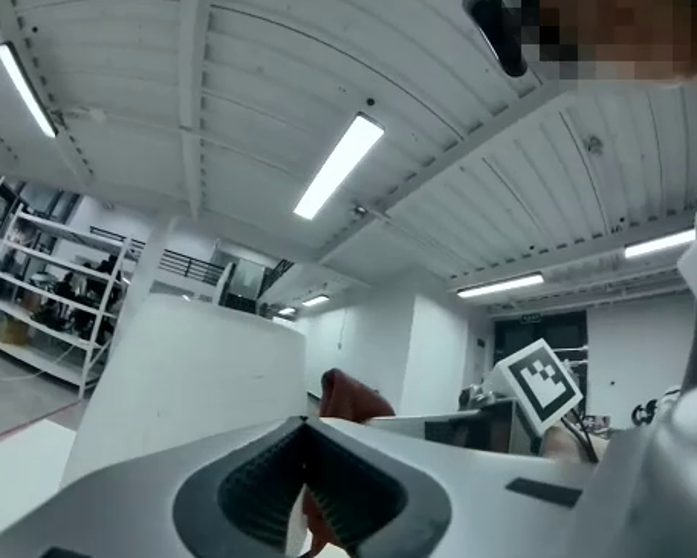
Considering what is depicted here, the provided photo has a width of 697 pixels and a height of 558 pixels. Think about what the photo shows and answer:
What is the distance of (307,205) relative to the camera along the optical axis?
2108 millimetres

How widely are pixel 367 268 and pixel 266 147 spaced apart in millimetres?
2530

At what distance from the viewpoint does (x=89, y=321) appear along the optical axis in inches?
70.40

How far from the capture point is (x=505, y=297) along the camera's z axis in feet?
12.17

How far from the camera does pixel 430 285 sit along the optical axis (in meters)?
3.69

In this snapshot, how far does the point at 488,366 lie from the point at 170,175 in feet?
20.16

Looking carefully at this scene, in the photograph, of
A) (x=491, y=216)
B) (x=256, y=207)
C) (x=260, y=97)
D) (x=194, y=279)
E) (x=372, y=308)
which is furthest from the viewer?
(x=194, y=279)

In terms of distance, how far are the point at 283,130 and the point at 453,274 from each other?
316.7 centimetres

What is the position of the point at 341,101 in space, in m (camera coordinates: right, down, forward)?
(0.001, -1.348, 1.568)

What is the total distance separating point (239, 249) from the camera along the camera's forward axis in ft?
23.16

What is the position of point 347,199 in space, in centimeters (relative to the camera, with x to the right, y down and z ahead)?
(0.7, -90.1, 260.1)

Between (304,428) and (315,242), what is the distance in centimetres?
358.7

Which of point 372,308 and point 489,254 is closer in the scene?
point 489,254

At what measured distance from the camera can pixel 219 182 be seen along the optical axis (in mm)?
2475

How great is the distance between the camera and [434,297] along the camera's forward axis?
3.69 metres

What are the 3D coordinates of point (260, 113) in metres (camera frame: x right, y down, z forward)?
(-0.674, -1.431, 1.673)

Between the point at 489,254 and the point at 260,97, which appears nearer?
the point at 260,97

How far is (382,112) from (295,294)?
4506 millimetres

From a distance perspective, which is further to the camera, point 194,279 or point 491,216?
point 194,279

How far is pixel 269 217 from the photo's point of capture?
3102mm

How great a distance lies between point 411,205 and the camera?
8.333 feet

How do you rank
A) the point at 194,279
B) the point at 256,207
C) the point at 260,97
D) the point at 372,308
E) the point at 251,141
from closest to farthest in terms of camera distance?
the point at 260,97
the point at 251,141
the point at 256,207
the point at 372,308
the point at 194,279

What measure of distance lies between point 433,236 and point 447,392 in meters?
2.40
